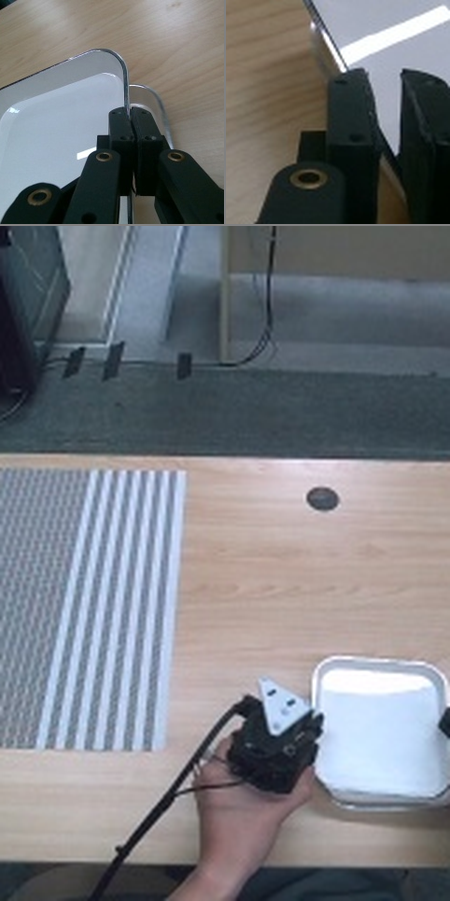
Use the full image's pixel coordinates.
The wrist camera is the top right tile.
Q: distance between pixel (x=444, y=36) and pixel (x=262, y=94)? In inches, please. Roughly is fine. 3
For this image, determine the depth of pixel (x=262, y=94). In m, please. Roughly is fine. 0.17
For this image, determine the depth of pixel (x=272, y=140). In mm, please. 161
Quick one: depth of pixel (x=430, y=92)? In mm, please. 91
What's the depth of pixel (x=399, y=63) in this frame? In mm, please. 153
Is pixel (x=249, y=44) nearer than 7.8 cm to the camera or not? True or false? False.
